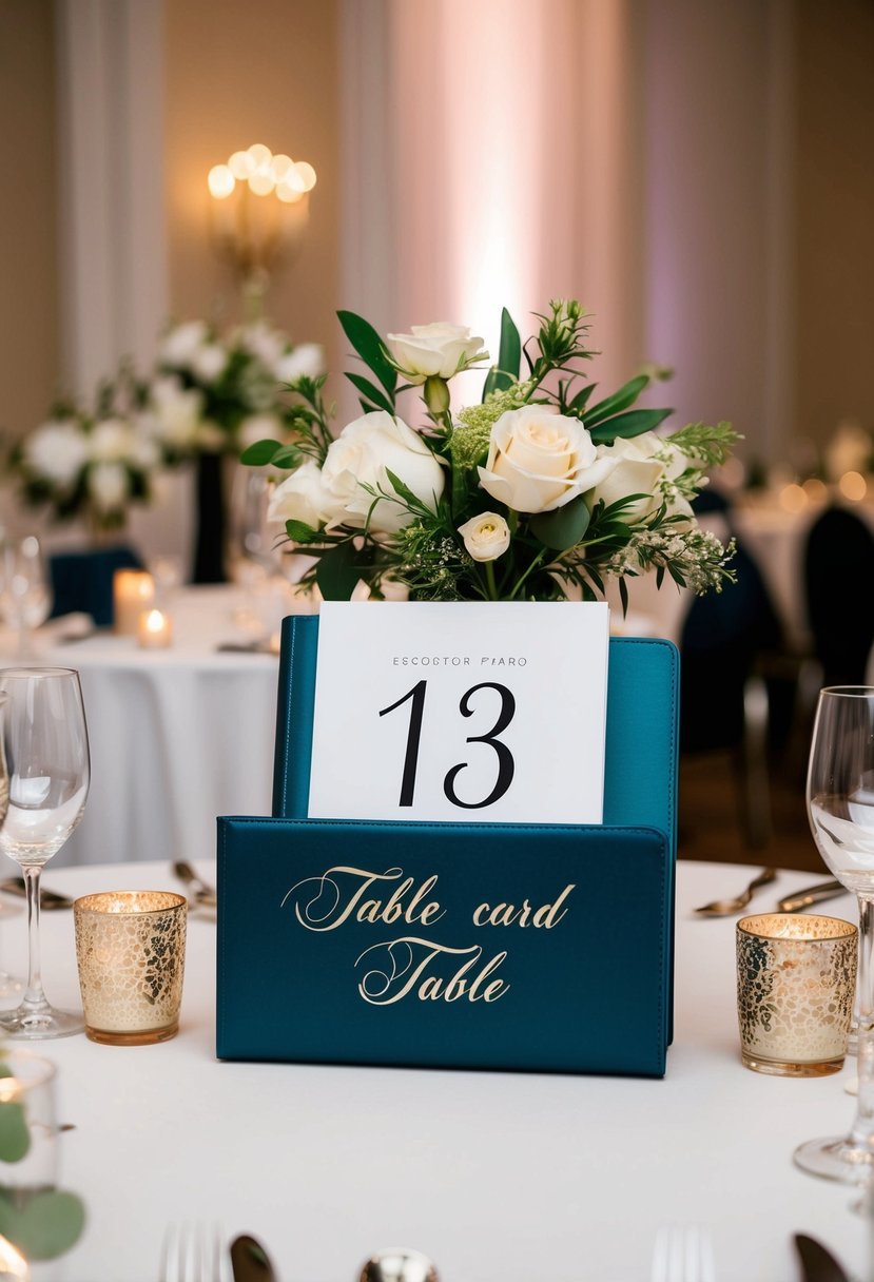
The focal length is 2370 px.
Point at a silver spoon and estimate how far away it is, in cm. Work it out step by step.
Position in the image: (739, 899)
Edges: (701, 915), (776, 873)
Apparent size = sqrt((776 - 701)^2 + (915 - 873)^2) = 86 px
Real size: about 4.7 cm
Distance from the camera = focal length * real size / apparent size = 2370 * 4.7 / 86 = 129.5 cm
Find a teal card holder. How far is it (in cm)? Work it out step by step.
Position in the image: (444, 945)
Edges: (220, 937), (671, 953)
Apparent size = sqrt((671 - 220)^2 + (953 - 937)^2) = 451 px
Real size: about 20.2 cm
Distance from the camera = focal length * real size / apparent size = 2370 * 20.2 / 451 = 106.2 cm
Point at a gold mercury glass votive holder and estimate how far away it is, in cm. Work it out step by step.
Position in the image: (795, 992)
Edges: (794, 1075), (796, 914)
Apparent size = sqrt((796 - 794)^2 + (1075 - 914)^2) = 161 px
Real size: about 7.2 cm
Distance from the camera = focal length * real size / apparent size = 2370 * 7.2 / 161 = 106.0 cm
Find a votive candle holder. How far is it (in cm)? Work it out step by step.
Position in the image: (131, 965)
Edges: (131, 891), (131, 1045)
Apparent size = 1045 - 891 = 154 px
Real size: about 7.1 cm
Distance from the camera = focal length * real size / apparent size = 2370 * 7.1 / 154 = 109.3 cm
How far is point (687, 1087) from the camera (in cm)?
104.9
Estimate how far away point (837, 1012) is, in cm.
105.7
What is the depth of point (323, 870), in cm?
107.4
